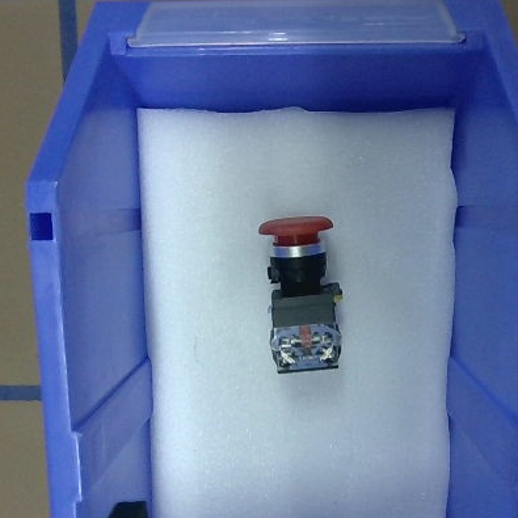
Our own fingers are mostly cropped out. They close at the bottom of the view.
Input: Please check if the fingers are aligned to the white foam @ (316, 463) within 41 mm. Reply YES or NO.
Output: NO
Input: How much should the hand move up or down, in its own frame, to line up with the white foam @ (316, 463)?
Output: 61 mm down
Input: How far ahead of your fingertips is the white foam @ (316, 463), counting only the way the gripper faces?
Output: about 185 mm
